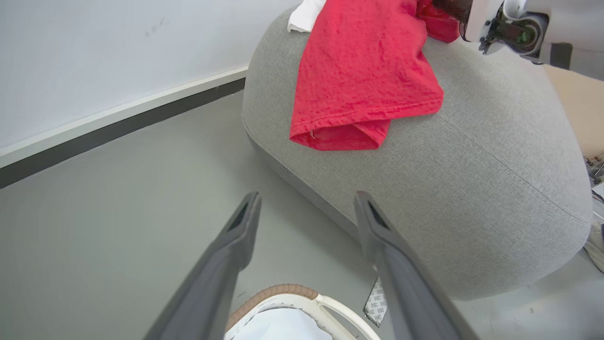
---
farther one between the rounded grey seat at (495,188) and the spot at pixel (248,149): the spot at pixel (248,149)
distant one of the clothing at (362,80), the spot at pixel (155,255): the spot at pixel (155,255)
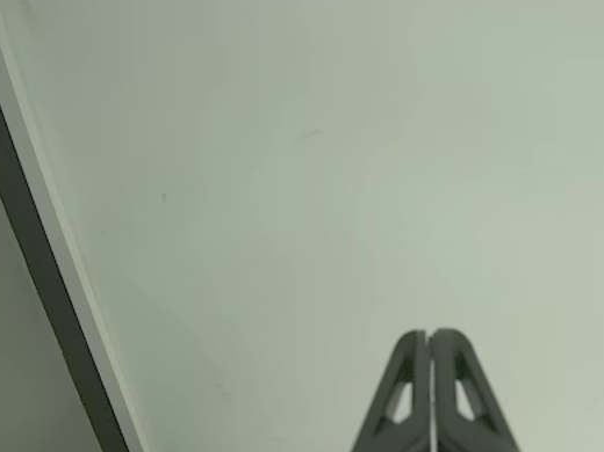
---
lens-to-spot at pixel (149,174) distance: 0.71 m
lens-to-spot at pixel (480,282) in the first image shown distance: 0.33 m
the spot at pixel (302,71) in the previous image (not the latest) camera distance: 0.31 m
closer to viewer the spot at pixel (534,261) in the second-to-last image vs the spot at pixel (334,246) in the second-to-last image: the spot at pixel (534,261) in the second-to-last image
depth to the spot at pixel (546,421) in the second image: 0.74 m
